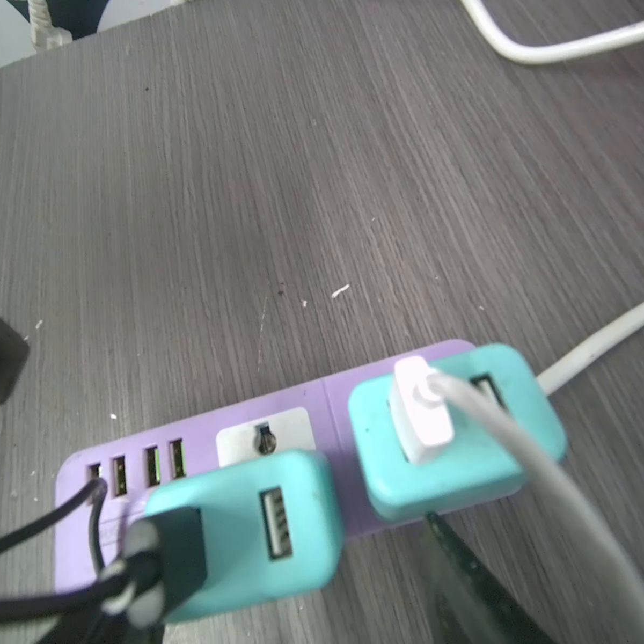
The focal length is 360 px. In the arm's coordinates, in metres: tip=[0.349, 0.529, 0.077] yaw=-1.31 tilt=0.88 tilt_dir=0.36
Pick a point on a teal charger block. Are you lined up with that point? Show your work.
Teal charger block: pixel (243, 562)
Going straight down, the gripper lands at: (313, 530)
Offset right in the image ≈ -0.011 m
Offset up in the image ≈ -0.003 m
Image right, in the arm's axes = (cos(yaw), sin(yaw)) = (cos(-1.31), sin(-1.31)) = (0.258, -0.966)
Image up, in the arm's axes = (-sin(yaw), cos(yaw)) = (0.966, 0.258)
Move = offset right · image right + offset up · image up = -0.011 · (0.258, -0.966) + (-0.003) · (0.966, 0.258) = (-0.006, 0.010) m
New position = tip + move = (0.349, 0.529) + (-0.006, 0.010) = (0.343, 0.539) m
Length of the move = √((-0.006)² + 0.010²) = 0.012 m
Lined up (within 0.02 m)? 0.012 < 0.02, so yes
